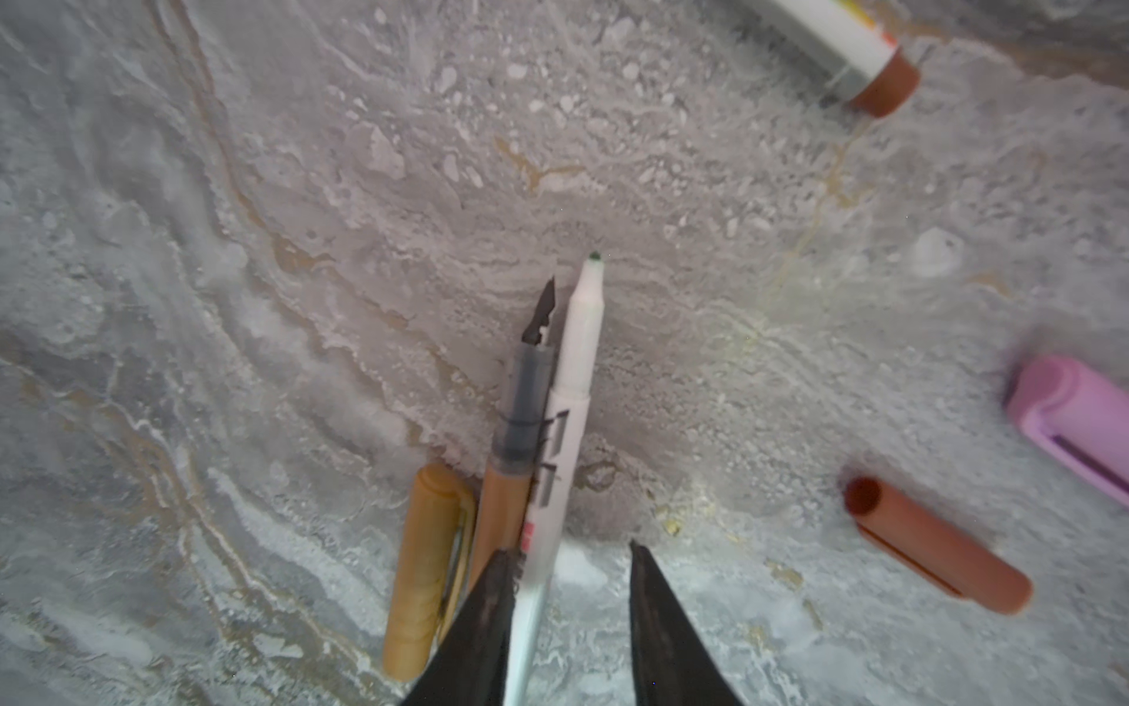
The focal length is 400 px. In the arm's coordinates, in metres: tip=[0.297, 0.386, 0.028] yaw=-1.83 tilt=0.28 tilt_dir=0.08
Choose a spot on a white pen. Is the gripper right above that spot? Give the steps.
White pen: at (566, 410)
Going straight down, the gripper lands at: (568, 535)
Error right in the picture ≈ 0.001 m
Error up in the picture ≈ 0.035 m
Picture right, in the arm's axes = (cos(yaw), sin(yaw)) = (cos(-1.83), sin(-1.83)) = (-0.256, -0.967)
Picture up, in the arm's axes = (-sin(yaw), cos(yaw)) = (0.967, -0.256)
Move = error right × picture right + error up × picture up = 0.001 × (-0.256, -0.967) + 0.035 × (0.967, -0.256) = (0.034, -0.010) m
New position = tip + move = (0.297, 0.386) + (0.034, -0.010) = (0.331, 0.376) m
Distance to move = √(0.034² + (-0.010)²) = 0.035 m
Lined up (within 0.02 m)? 0.035 ≥ 0.02, so no
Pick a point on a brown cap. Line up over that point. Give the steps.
Brown cap: at (895, 82)
Going straight down, the gripper lands at: (568, 535)
Error right in the picture ≈ 0.062 m
Error up in the picture ≈ 0.097 m
Picture right, in the arm's axes = (cos(yaw), sin(yaw)) = (cos(-1.83), sin(-1.83)) = (-0.256, -0.967)
Picture up, in the arm's axes = (-sin(yaw), cos(yaw)) = (0.967, -0.256)
Move = error right × picture right + error up × picture up = 0.062 × (-0.256, -0.967) + 0.097 × (0.967, -0.256) = (0.078, -0.085) m
New position = tip + move = (0.297, 0.386) + (0.078, -0.085) = (0.375, 0.301) m
Distance to move = √(0.078² + (-0.085)²) = 0.115 m
Already lined up (within 0.02 m)? 0.115 ≥ 0.02, so no
